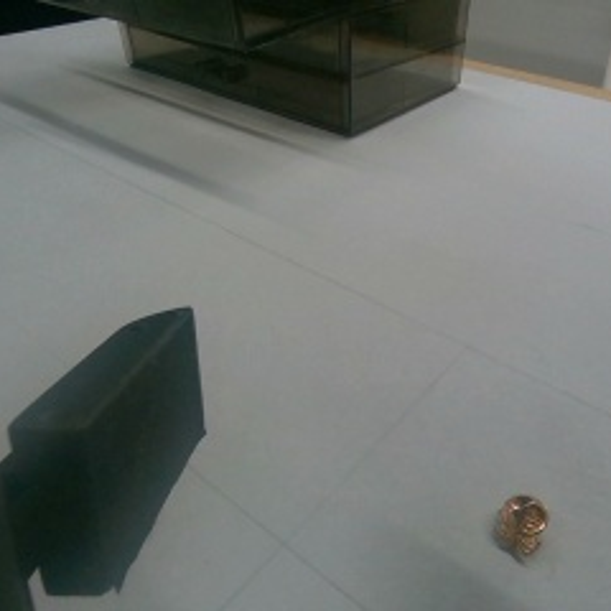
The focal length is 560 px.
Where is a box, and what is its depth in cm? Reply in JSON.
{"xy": [319, 49], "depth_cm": 31.7}
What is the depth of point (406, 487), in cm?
15.4
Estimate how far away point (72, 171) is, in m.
0.296
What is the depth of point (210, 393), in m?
0.179
